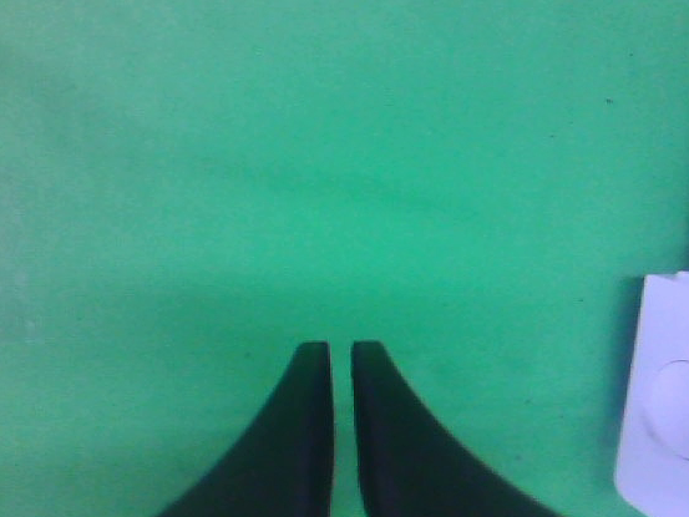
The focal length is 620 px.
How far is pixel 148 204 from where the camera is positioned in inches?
8.10

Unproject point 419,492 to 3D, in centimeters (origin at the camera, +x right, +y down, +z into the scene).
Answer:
(0.8, 2.6, 7.2)

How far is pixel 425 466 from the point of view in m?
0.078

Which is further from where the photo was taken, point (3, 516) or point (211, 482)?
point (3, 516)

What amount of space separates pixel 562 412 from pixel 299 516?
0.778 ft

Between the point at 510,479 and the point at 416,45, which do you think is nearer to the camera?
the point at 416,45

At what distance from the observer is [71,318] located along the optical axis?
0.207 meters

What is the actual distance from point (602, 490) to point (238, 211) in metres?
0.211

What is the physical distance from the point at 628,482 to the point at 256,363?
0.507 ft

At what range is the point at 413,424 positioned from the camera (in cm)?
9.0

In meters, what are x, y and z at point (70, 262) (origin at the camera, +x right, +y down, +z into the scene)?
(-0.089, 0.001, 0.203)

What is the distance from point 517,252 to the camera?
25.3 centimetres

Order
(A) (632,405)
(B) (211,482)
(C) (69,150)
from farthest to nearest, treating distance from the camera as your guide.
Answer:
1. (A) (632,405)
2. (C) (69,150)
3. (B) (211,482)

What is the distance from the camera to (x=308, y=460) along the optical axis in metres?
0.080

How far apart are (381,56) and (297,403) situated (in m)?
0.157

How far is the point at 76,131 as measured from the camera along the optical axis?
0.638 feet

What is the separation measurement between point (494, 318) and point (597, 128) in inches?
3.42

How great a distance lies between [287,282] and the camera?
22.6cm

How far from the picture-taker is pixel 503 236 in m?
0.250

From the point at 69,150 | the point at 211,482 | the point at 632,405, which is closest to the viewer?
the point at 211,482

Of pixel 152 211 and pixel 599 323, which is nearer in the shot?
pixel 152 211

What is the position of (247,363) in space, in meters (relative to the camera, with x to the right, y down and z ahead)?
(-0.035, 0.038, 0.229)

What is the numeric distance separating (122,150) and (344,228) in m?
0.081
